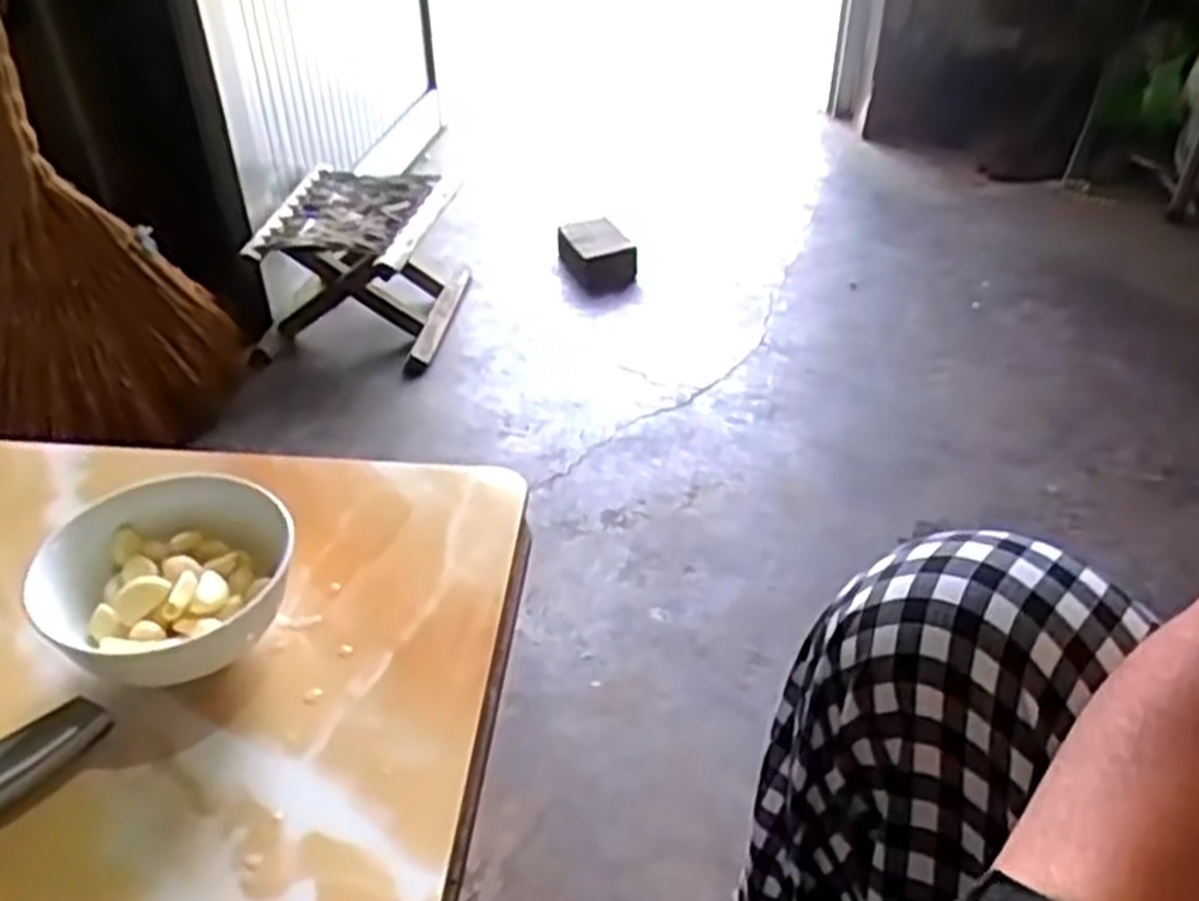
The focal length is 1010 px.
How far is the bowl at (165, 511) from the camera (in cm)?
47.8
